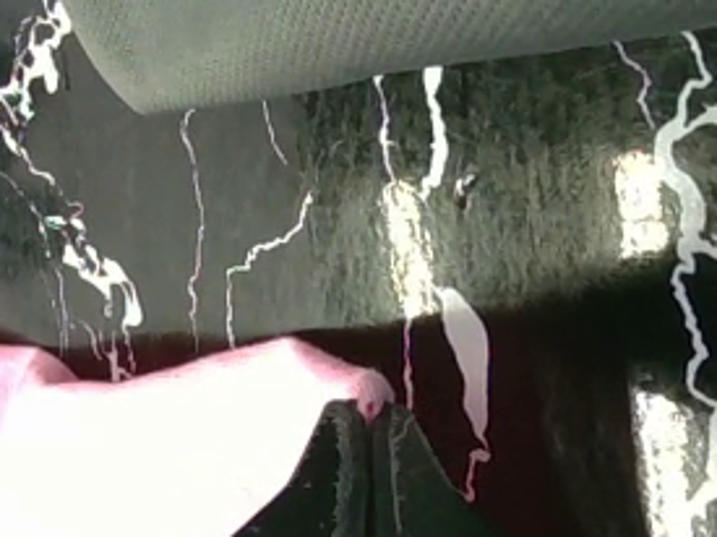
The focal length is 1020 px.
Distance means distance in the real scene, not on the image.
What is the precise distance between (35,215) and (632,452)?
165 millimetres

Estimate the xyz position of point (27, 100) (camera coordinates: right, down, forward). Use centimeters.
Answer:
(-7.9, -4.0, 24.5)

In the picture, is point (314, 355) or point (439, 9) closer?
point (439, 9)

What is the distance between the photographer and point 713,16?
0.099m

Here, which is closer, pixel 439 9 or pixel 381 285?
pixel 439 9

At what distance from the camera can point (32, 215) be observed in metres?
0.258

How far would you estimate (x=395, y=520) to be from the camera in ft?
0.322

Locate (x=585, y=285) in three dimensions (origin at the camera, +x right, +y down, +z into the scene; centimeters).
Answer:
(3.4, 0.3, 15.1)

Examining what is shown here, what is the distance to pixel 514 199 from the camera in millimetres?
155

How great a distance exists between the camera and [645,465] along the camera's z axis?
152mm

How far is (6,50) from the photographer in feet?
0.805

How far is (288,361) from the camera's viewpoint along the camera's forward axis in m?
0.186

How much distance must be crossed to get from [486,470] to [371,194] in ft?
0.168

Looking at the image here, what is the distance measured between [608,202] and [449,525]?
0.065m

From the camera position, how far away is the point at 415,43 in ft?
0.403

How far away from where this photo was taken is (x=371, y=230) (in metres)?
0.178

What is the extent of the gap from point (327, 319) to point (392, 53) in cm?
7.5

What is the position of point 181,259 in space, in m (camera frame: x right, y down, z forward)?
(-0.038, -0.002, 0.219)

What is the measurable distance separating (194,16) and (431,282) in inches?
2.25
